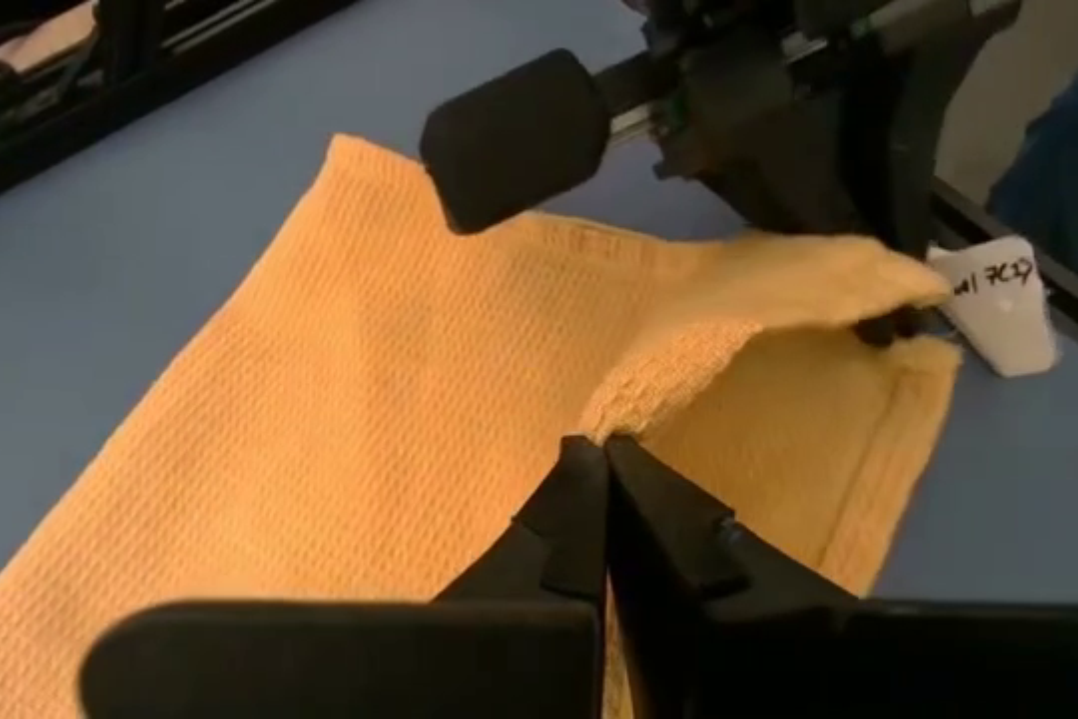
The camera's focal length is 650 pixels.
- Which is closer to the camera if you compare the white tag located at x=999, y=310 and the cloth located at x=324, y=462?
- The white tag
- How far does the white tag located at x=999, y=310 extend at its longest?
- 3.6 cm
